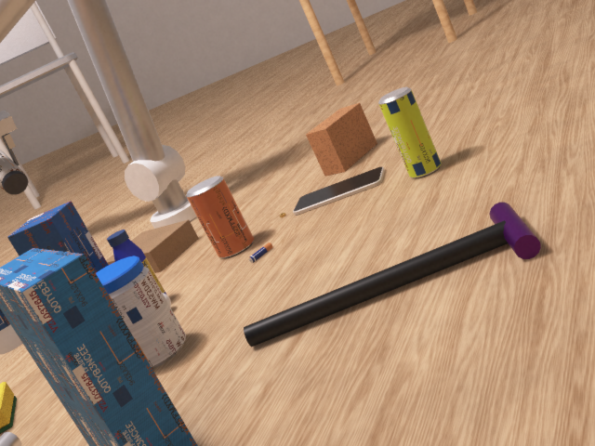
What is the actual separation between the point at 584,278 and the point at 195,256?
751 millimetres

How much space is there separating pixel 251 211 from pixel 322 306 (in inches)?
23.50

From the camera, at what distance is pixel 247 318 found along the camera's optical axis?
3.019ft

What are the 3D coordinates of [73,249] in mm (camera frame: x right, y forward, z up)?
(-312, 1020, -37)

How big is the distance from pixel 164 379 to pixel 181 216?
26.60 inches

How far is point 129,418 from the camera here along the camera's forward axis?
63.7 cm

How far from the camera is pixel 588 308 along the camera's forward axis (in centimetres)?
61.5

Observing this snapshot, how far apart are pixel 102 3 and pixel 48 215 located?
539mm

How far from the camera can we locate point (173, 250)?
131.2 cm

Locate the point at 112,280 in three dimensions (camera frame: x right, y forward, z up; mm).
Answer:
(-220, 868, -68)

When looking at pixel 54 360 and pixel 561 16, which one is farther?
pixel 561 16

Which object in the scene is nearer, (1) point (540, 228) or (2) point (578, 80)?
(1) point (540, 228)

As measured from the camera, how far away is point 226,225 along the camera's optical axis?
1156mm

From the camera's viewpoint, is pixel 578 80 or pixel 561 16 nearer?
pixel 578 80

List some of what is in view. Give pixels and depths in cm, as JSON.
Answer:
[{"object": "can", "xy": [410, 133], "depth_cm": 109.0}, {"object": "jar", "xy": [5, 171], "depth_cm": 170.2}]

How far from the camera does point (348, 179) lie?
4.125ft

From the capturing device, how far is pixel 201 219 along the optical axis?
1163 mm

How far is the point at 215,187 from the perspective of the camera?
114.2 cm
